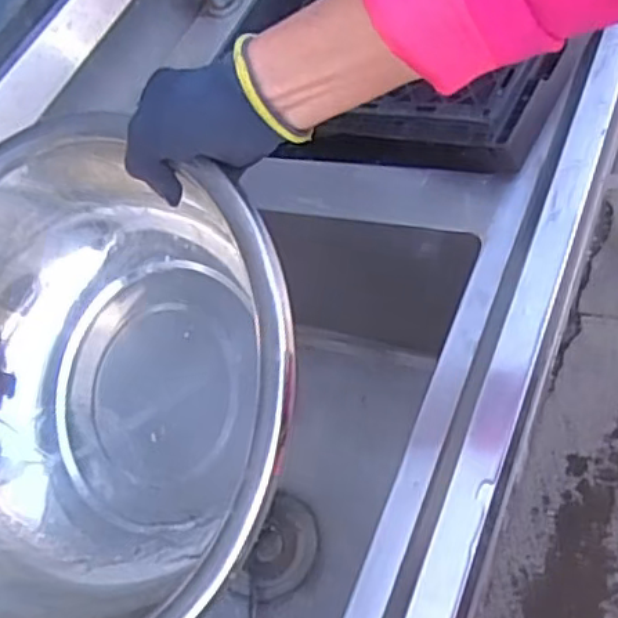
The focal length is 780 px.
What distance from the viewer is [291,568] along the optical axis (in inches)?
31.30

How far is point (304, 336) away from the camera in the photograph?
0.92 meters

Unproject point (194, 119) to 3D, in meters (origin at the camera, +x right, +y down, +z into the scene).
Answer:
(-0.064, -0.107, 0.438)

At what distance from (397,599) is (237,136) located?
314mm

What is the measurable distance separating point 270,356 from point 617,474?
3.312 ft

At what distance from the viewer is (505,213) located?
652mm

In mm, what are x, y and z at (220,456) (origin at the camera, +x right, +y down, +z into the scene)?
(-64, 107, 569)

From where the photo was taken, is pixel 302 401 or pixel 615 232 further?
pixel 615 232

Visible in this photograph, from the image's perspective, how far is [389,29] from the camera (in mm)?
385

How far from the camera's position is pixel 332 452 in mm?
840

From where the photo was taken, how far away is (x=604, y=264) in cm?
145.7

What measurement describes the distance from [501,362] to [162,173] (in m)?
0.28

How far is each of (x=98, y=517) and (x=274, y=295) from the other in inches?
10.76

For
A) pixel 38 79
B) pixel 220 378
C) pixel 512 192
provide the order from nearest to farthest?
pixel 220 378 → pixel 512 192 → pixel 38 79

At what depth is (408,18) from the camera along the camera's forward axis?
1.237 feet

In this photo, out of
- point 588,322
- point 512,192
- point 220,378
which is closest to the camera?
point 220,378

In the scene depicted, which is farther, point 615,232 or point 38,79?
point 615,232

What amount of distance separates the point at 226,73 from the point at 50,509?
0.37m

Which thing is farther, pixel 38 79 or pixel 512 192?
pixel 38 79

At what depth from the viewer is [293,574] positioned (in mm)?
790

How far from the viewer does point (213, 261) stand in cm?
57.7

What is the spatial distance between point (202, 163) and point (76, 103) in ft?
1.50

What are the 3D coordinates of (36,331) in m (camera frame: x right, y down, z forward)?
(-0.221, 0.018, 0.641)
